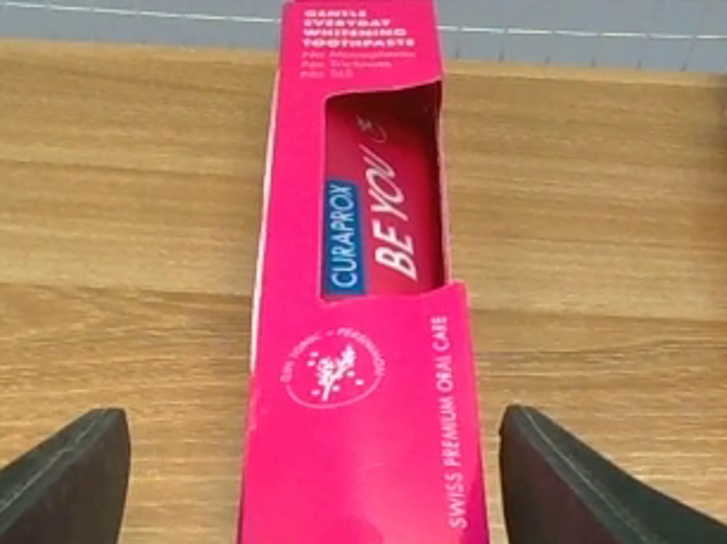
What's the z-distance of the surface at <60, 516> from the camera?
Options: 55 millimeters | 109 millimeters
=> 109 millimeters
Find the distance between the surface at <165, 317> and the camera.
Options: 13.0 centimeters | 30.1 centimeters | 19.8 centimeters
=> 19.8 centimeters
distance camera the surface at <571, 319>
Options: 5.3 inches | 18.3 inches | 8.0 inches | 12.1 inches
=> 8.0 inches
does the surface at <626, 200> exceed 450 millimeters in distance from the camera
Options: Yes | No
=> No
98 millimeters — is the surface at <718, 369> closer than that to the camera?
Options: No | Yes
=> No
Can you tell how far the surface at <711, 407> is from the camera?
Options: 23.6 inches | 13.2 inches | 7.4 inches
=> 7.4 inches
